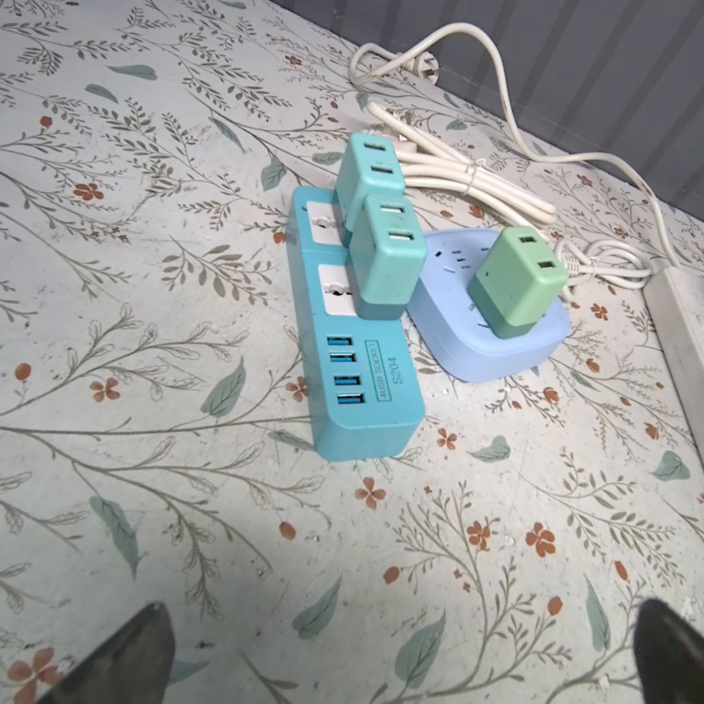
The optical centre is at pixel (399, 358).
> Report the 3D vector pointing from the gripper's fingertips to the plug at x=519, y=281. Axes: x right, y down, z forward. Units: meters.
(0.063, -0.091, 0.153)
